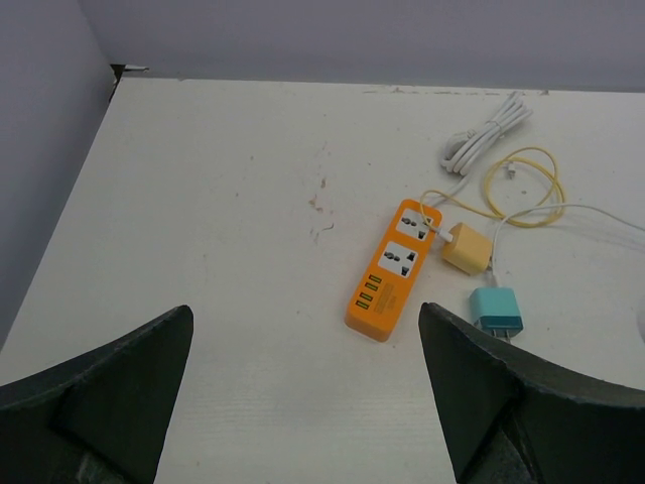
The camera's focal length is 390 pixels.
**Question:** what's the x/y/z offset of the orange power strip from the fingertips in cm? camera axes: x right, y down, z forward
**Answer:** (5.5, 3.1, 23.0)

